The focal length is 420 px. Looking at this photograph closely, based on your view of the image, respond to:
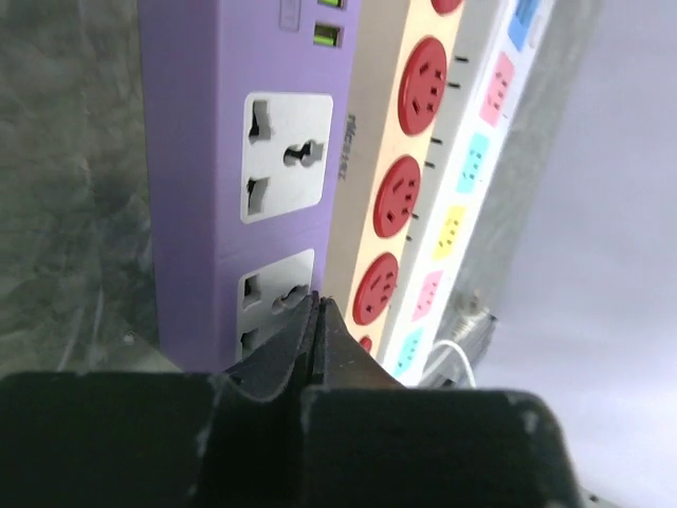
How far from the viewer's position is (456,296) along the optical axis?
0.446 metres

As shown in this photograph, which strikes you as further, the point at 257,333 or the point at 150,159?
the point at 257,333

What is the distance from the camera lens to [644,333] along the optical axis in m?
0.580

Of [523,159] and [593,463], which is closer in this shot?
[523,159]

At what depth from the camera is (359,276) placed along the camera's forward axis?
17.8cm

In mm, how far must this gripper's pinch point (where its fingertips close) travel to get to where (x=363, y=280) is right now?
37

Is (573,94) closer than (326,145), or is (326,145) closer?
(326,145)

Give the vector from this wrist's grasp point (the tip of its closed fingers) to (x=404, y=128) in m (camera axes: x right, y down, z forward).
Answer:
(0.032, -0.068, 0.013)

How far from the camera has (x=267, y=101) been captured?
0.095 metres

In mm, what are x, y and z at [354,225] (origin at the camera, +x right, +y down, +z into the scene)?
(7, -12, 168)

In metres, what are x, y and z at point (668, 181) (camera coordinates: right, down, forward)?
(0.419, -0.095, 0.519)

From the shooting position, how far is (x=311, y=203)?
125 millimetres

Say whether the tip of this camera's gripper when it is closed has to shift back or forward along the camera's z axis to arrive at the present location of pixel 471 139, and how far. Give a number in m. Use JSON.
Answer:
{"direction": "forward", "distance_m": 0.073}

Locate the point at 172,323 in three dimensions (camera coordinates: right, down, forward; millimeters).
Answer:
(-49, 20, 125)

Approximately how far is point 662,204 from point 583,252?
0.365 feet

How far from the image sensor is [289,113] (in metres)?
0.103

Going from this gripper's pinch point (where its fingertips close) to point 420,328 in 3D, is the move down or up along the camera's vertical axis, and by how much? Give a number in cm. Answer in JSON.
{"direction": "down", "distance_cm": 3.0}

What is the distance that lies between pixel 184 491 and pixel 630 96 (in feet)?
2.158

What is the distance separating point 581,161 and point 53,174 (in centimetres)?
63.1

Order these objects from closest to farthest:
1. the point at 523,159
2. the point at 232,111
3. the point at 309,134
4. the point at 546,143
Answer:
the point at 232,111
the point at 309,134
the point at 523,159
the point at 546,143

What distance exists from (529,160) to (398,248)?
36.4 centimetres

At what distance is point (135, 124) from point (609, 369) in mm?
725

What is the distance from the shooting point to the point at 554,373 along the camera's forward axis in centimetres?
67.5

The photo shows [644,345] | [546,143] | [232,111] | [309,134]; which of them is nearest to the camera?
[232,111]

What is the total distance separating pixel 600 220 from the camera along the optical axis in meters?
0.574

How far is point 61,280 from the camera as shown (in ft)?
0.355

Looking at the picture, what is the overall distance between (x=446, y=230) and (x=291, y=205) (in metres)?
0.151
